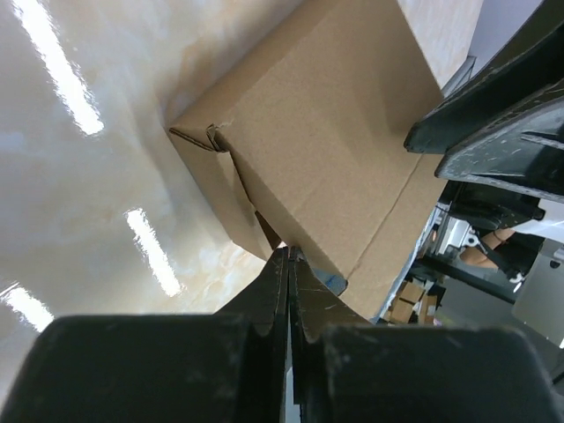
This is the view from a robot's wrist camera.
Prompt: Kindly provide the distance between pixel (183, 287) and pixel (509, 397). Give it in centimeters. A rough figure will do.
Response: Estimated: 16 cm.

Prompt: How far does the camera sit from pixel (7, 186) (centimeters)? A rough figure will do.
Response: Approximately 9 cm.

Prompt: Need depth of pixel (48, 29) from the camera. Give it in centimeters. A rough figure will do.
Response: About 8 cm from the camera.

Prompt: Answer this for the image: pixel (509, 397) closer to the camera than pixel (327, 113)?
Response: yes

Prompt: Pixel (172, 42): less than 20 cm from camera?
Response: yes

Prompt: Say the depth of pixel (183, 287). Give it in centimeters. A rough figure will do.
Response: 17 cm or so.

Prompt: Pixel (172, 42) is how far from pixel (48, 29) (centimeters)? A rough figure will do.
Response: Somewhere around 4 cm.

Prompt: What's the as-the-crow-flies distance from pixel (327, 113) to pixel (382, 293) (centimeters)? A rough figure will do.
Response: It comes to 9 cm.

